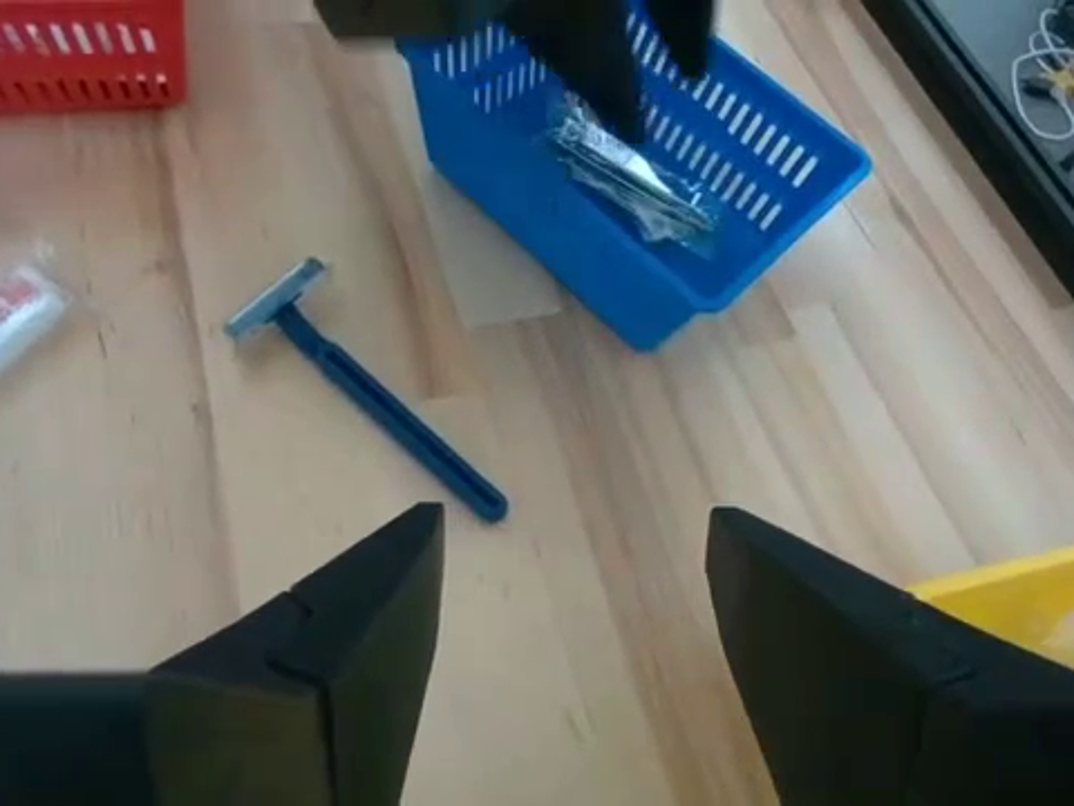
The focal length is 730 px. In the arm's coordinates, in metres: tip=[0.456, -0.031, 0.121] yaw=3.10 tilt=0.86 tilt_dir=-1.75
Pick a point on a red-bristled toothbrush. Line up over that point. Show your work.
Red-bristled toothbrush: pixel (14, 332)
Spot straight below the gripper: (492, 660)
Gap right in the image ≈ -0.160 m
Gap up in the image ≈ 0.093 m
Image right, in the arm's axes = (cos(yaw), sin(yaw)) = (cos(3.10), sin(3.10)) = (-0.999, 0.042)
Image up, in the arm's axes = (-sin(yaw), cos(yaw)) = (-0.042, -0.999)
Move = gap right × image right + gap up × image up = -0.160 × (-0.999, 0.042) + 0.093 × (-0.042, -0.999) = (0.156, -0.100) m
Target = tip + move = (0.456, -0.031) + (0.156, -0.100) = (0.612, -0.131) m
Length of the move = √(0.156² + (-0.100)²) = 0.185 m
Lined up to begin with (within 0.02 m)? 0.185 ≥ 0.02, so no
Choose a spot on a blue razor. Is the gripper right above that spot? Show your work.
Blue razor: pixel (363, 386)
Spot straight below the gripper: (492, 660)
Gap right in the image ≈ -0.048 m
Gap up in the image ≈ 0.087 m
Image right, in the arm's axes = (cos(yaw), sin(yaw)) = (cos(3.10), sin(3.10)) = (-0.999, 0.042)
Image up, in the arm's axes = (-sin(yaw), cos(yaw)) = (-0.042, -0.999)
Move = gap right × image right + gap up × image up = -0.048 × (-0.999, 0.042) + 0.087 × (-0.042, -0.999) = (0.044, -0.089) m
Target = tip + move = (0.456, -0.031) + (0.044, -0.089) = (0.500, -0.120) m
Length of the move = √(0.044² + (-0.089)²) = 0.099 m
Lined up (within 0.02 m)? 0.099 ≥ 0.02, so no
